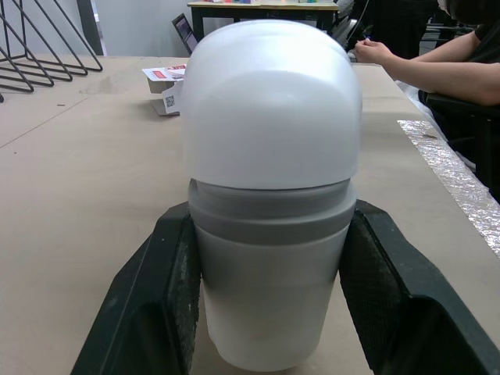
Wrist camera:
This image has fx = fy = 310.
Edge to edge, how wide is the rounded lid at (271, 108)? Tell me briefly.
roughly 4.1 centimeters
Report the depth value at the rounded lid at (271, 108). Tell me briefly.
Estimated at 6.1 centimeters.
